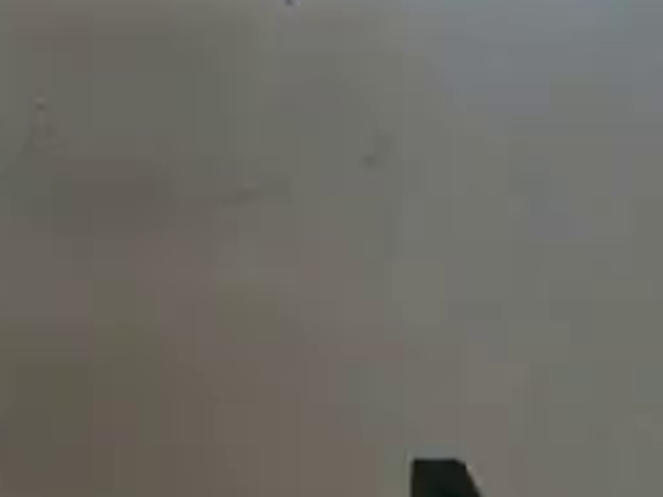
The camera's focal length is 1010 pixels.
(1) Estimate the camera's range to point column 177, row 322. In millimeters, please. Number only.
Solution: 603
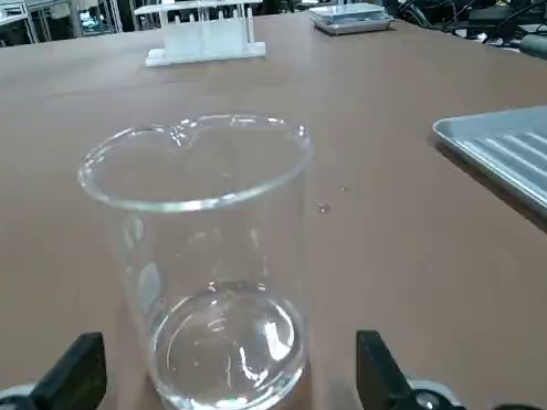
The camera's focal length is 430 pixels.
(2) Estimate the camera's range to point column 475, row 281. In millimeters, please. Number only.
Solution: 222
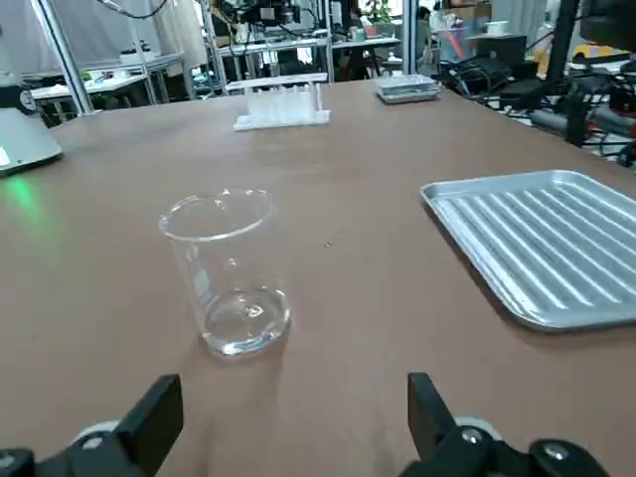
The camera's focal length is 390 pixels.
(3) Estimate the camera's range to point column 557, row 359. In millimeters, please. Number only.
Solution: 243
